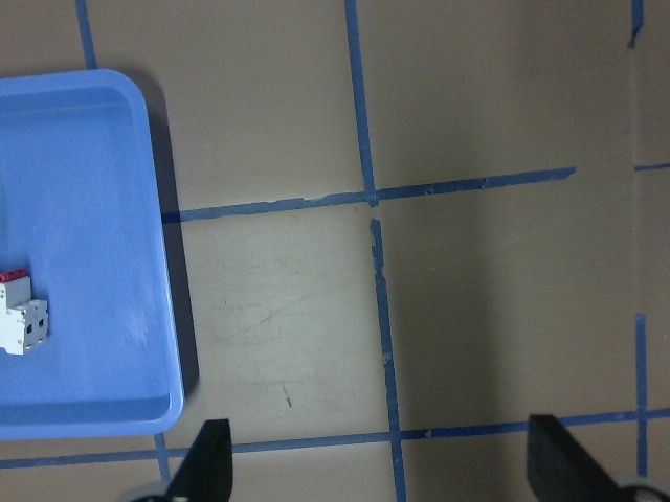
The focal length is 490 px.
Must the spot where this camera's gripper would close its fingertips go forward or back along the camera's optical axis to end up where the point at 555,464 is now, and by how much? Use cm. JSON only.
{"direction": "back", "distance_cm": 3.5}

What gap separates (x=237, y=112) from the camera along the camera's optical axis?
44.1 centimetres

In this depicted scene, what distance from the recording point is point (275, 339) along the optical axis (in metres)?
0.473

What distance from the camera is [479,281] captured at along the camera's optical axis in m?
0.456

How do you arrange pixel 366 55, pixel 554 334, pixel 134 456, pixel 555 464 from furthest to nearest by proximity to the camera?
pixel 134 456 → pixel 554 334 → pixel 366 55 → pixel 555 464

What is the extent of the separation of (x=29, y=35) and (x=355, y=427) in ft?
1.568

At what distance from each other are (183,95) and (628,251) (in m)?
0.431

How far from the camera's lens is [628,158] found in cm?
43.3

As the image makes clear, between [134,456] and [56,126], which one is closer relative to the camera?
[56,126]

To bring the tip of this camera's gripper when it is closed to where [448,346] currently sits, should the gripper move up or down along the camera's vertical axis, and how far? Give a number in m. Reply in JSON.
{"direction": "down", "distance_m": 0.033}

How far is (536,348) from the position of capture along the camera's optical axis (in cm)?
46.4

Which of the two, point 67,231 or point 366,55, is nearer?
point 366,55

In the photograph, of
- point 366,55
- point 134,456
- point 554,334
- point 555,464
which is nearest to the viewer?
point 555,464

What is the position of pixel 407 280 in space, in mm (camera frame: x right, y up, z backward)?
(66, -26, -459)

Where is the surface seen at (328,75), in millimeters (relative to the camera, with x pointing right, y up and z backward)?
(-9, 158, -433)

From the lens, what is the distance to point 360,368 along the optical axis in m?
0.474

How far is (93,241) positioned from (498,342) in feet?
1.309

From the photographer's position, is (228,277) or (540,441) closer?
(540,441)

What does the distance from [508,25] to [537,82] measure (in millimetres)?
55

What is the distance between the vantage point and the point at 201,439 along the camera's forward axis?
5.16 inches

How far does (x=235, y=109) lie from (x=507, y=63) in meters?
0.245

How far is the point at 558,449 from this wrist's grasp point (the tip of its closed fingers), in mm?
57

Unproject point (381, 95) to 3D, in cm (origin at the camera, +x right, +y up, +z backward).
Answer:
(3.9, 14.1, -43.3)

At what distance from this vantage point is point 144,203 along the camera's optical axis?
0.455 metres

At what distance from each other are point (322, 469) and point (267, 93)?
37.0cm

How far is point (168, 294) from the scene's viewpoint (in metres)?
0.440

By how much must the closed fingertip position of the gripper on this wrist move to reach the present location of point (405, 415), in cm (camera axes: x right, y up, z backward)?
(5.4, -10.4, -31.9)
